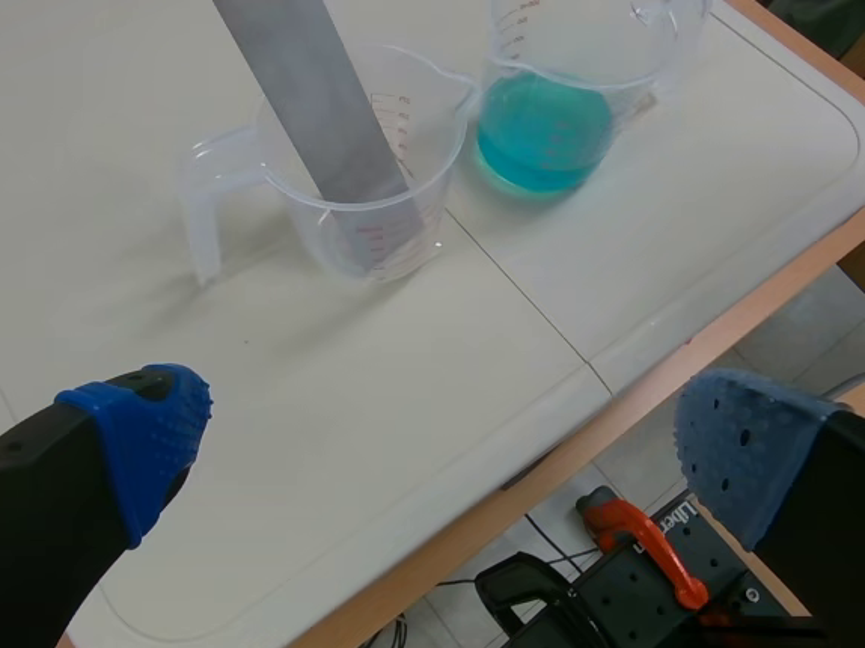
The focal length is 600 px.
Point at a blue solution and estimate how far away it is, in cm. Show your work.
Position in the image: (544, 131)
Opposite edges: (481, 117), (604, 153)
Apparent size = √((604 - 481)² + (153 - 117)²) = 128 px
Actual size ≈ 7.3 cm
Depth = focal length × actual size / apparent size = 600 × 7.3 / 128 = 34.2 cm
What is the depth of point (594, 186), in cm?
36.2
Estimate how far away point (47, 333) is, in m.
0.31
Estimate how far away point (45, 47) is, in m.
0.39
